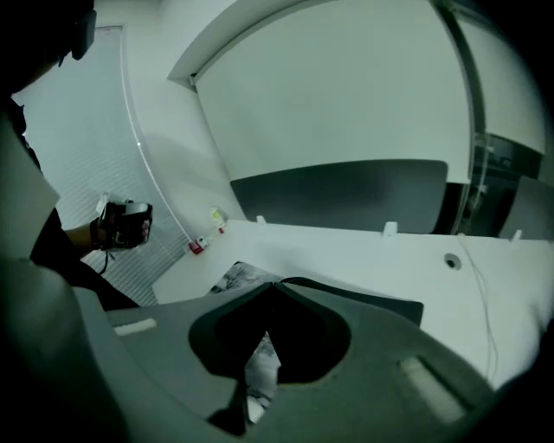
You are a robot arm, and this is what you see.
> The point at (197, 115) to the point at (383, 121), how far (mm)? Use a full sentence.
distance from the point at (197, 115) to the point at (383, 121) is roughly 905 mm
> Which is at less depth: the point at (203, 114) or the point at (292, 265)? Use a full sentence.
Of the point at (292, 265) and the point at (203, 114), the one nearer the lens is the point at (292, 265).
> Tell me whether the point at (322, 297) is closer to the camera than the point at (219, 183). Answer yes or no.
yes
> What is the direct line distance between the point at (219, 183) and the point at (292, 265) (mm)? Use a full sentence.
Going straight from the point at (219, 183) to the point at (292, 265) covers 658 mm.
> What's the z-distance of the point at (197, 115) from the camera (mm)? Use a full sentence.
The picture puts the point at (197, 115) at a depth of 571 mm.
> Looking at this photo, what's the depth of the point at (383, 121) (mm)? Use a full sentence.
In camera coordinates, the point at (383, 121) has a depth of 300 mm.
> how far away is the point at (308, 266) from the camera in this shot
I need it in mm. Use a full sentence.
The distance from the camera to the point at (308, 266) is 363 mm.
